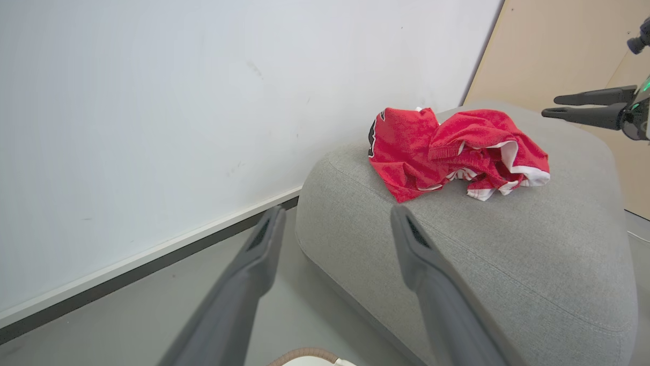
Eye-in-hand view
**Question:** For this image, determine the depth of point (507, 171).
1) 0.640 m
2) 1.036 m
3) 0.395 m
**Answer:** 3) 0.395 m

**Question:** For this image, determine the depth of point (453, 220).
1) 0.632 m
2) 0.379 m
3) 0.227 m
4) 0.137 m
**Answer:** 2) 0.379 m

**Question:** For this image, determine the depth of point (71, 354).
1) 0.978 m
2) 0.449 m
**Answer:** 2) 0.449 m

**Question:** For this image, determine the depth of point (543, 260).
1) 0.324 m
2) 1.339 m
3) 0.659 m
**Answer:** 1) 0.324 m

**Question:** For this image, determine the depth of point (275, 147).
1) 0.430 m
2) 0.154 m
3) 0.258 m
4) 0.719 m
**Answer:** 4) 0.719 m

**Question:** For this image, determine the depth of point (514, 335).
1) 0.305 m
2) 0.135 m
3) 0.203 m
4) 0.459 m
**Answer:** 1) 0.305 m

